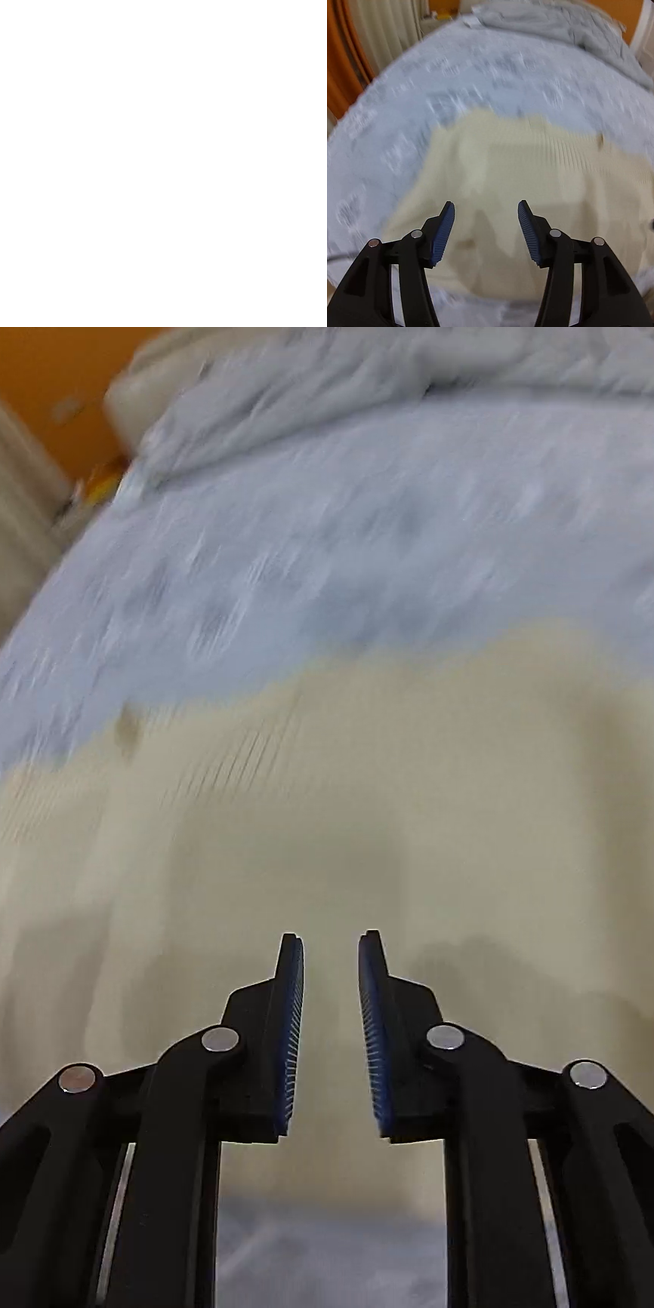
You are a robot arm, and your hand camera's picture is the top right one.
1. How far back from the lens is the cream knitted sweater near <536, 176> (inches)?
8.6 inches
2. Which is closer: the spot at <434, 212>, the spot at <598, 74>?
the spot at <434, 212>
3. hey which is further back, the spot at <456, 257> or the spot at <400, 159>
the spot at <400, 159>
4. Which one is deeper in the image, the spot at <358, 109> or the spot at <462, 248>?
the spot at <358, 109>
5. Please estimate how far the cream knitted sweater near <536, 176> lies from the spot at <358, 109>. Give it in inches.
18.0 inches
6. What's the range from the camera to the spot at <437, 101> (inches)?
11.7 inches
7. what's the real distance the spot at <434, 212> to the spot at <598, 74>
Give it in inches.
30.8 inches
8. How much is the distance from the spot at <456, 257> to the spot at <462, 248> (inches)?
0.6 inches
